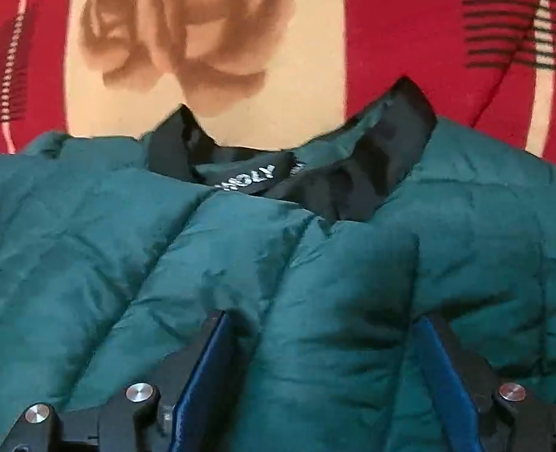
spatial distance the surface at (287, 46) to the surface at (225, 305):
16.5cm
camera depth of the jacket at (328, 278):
12.5cm
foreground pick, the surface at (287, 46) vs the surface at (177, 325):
The surface at (177, 325)
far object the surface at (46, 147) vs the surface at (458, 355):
The surface at (46, 147)
